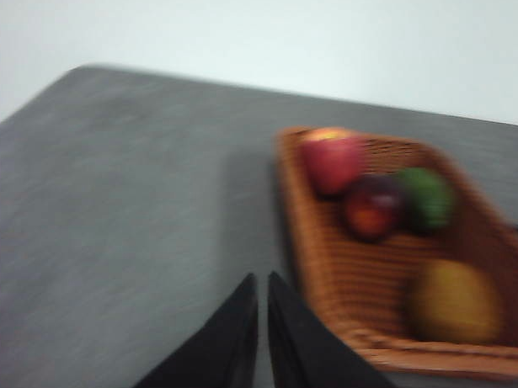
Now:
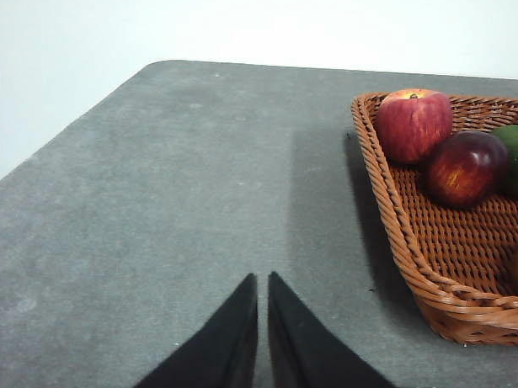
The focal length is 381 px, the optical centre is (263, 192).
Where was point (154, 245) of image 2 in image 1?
[75, 278]
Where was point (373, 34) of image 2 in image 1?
[302, 61]
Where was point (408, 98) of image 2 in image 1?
[329, 137]
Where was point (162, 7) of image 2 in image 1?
[91, 9]
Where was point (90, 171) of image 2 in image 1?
[4, 190]
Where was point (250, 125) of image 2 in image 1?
[181, 145]
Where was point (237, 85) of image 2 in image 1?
[168, 98]
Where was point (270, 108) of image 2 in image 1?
[202, 128]
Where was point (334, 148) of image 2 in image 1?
[262, 174]
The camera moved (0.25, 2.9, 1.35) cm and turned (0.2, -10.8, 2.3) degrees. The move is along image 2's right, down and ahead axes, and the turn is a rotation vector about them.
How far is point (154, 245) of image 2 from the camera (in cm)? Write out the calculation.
Same point in image 1: (75, 278)
Lens distortion: small
Corrected for the turn = (75, 278) rotated by (-0.2, 10.8, -2.3) degrees = (161, 279)
Parallax in y = 279 − 245 = 34 px
Pixels from centre = 279 − 192 = 87 px
Depth = (focal length × move down − pixels from centre × move ahead) / parallax = (381 × 2.9 − 87 × 1.35) / 34 = (1104.9 − 117.45) / 34 = 987.45 / 34 = 29.0 cm
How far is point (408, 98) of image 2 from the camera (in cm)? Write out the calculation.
Same point in image 1: (329, 137)
Lens distortion: small
Corrected for the turn = (329, 137) rotated by (-0.2, 10.8, -2.3) degrees = (404, 131)
Parallax in y = 131 − 98 = 33 px
Pixels from centre = 131 − 192 = -61 px
Depth = (focal length × move down − pixels from centre × move ahead) / parallax = (381 × 2.9 − (-61) × 1.35) / 33 = (1104.9 − (-82.35)) / 33 = 1187.25 / 33 = 36.0 cm
